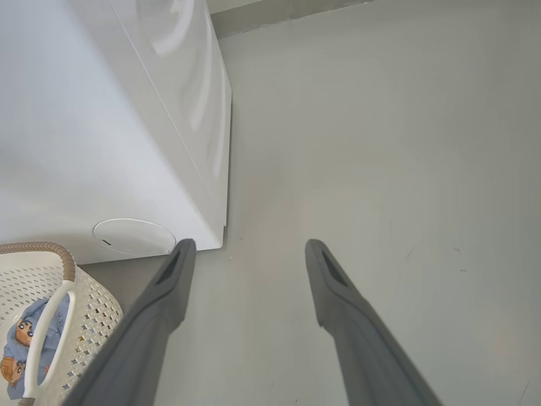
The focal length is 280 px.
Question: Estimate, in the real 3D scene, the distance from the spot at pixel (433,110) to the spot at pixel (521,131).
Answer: The distance of the spot at pixel (433,110) from the spot at pixel (521,131) is about 4.9 inches.

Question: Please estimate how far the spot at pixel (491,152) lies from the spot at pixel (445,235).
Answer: A straight line from the spot at pixel (491,152) to the spot at pixel (445,235) would be 6.4 inches long.

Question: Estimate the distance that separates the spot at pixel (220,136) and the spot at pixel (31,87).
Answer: As the crow flies, the spot at pixel (220,136) to the spot at pixel (31,87) is 11.4 inches.

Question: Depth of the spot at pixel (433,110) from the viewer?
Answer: From the viewpoint of this photo, the spot at pixel (433,110) is 19.4 inches away.

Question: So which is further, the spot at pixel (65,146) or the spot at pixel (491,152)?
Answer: Out of the spot at pixel (65,146) and the spot at pixel (491,152), the one further from the camera is the spot at pixel (491,152).

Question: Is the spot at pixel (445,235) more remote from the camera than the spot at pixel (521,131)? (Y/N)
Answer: N

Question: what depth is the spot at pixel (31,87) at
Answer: From the viewpoint of this photo, the spot at pixel (31,87) is 6.8 inches away.

